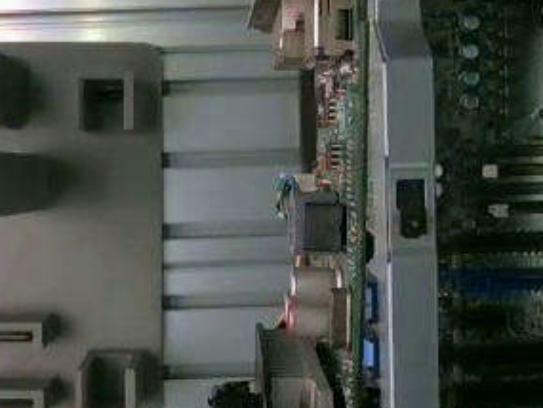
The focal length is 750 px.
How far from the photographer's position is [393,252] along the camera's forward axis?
253mm

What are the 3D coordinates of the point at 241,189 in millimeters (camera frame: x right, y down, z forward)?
(-17, -8, 417)

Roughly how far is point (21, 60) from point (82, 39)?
0.115 ft

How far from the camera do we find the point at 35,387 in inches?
15.48

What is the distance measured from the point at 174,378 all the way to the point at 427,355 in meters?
0.204

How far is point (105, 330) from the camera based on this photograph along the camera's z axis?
41.5 centimetres

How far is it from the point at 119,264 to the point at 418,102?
0.724 feet

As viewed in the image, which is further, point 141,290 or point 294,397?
point 141,290

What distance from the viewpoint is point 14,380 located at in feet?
1.339

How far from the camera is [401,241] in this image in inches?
9.95

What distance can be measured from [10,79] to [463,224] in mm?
250

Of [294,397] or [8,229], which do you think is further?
[8,229]

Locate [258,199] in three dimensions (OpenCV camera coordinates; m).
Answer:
(-0.008, -0.003, 0.417)

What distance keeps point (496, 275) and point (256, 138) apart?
0.149 meters

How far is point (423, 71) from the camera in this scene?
0.250m

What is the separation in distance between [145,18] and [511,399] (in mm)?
288

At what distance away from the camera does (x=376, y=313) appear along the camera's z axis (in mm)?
274

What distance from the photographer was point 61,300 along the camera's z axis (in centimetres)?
41.3

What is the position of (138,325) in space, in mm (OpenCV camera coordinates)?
(-74, 67, 416)

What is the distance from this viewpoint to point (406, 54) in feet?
0.825
